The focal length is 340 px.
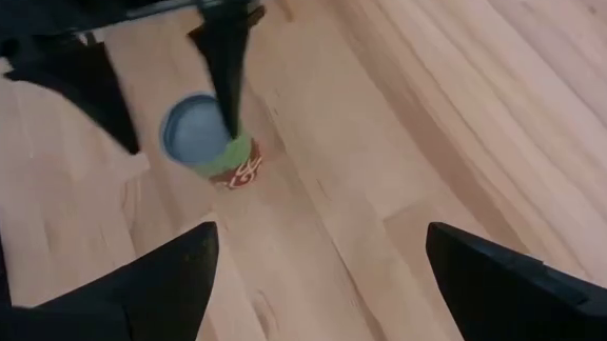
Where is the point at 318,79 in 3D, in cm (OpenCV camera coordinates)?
(1.6, -9.6, 36.3)

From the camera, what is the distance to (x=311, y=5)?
0.39 m

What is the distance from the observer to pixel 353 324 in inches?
11.31

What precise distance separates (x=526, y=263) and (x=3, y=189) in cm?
51.4

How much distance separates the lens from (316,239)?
31.4 centimetres

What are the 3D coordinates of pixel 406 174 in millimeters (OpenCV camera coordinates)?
(94, 4, 318)

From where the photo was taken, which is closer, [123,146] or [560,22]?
[123,146]

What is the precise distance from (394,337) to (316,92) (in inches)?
9.47

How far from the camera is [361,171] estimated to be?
326mm

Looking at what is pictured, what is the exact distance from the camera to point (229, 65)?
187 mm

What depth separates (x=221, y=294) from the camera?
0.31 meters

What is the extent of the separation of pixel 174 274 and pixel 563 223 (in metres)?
0.32

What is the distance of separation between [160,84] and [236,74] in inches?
9.63

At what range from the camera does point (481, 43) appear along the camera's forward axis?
1.128 feet

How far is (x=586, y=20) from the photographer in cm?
33.3

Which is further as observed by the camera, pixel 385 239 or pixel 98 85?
pixel 385 239

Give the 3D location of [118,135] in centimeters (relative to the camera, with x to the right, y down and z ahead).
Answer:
(-12.0, -2.3, 21.9)

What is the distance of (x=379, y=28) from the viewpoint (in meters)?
0.37

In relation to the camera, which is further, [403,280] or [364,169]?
[364,169]

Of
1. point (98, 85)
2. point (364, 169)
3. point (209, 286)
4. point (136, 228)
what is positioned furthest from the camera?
point (136, 228)

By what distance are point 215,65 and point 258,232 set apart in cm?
18.4

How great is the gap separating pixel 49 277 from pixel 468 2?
1.718ft

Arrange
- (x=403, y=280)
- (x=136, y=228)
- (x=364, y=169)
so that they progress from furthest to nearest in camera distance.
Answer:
(x=136, y=228) → (x=364, y=169) → (x=403, y=280)
